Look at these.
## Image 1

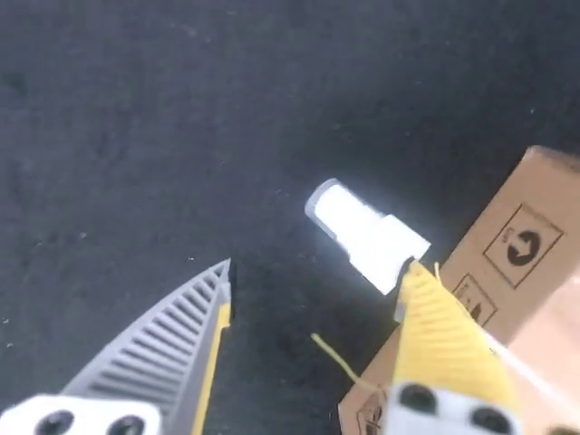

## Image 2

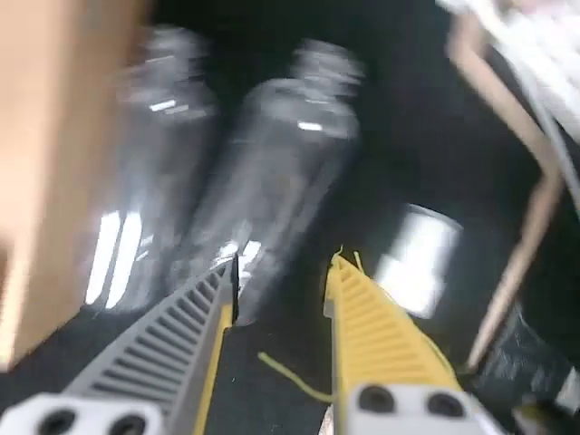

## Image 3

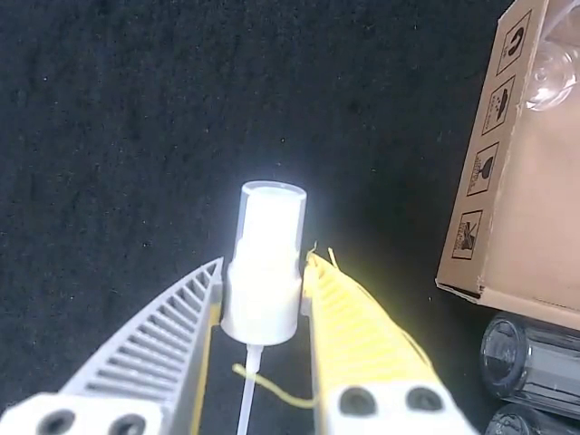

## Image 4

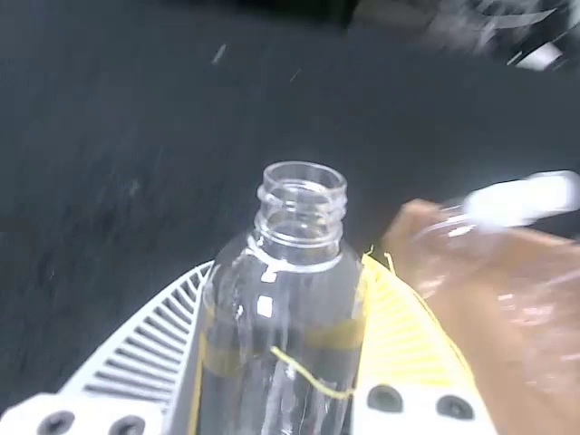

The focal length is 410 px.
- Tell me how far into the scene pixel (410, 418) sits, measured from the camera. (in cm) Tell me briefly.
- From the viewpoint of this photo, pixel (410, 418) is 7.2 centimeters away.
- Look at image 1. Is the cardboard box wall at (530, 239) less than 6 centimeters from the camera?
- no
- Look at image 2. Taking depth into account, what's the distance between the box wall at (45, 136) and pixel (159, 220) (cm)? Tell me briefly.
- The 3D distance between the box wall at (45, 136) and pixel (159, 220) comes to 6.4 centimeters.
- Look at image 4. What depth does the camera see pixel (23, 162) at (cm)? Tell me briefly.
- Pixel (23, 162) appears at a camera distance of 33.8 centimeters.
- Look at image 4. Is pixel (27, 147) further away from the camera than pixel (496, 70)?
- no
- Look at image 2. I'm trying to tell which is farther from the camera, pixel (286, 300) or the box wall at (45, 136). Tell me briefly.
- Of pixel (286, 300) and the box wall at (45, 136), the camera is farther from pixel (286, 300).
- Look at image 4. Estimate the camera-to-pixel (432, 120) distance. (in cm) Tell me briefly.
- Measured from the camera, pixel (432, 120) is 37.3 centimeters away.
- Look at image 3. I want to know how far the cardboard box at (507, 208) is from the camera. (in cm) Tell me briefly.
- Seen from the camera, the cardboard box at (507, 208) lies at a depth of 21.3 centimeters.
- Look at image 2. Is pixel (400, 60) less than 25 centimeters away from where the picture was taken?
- yes
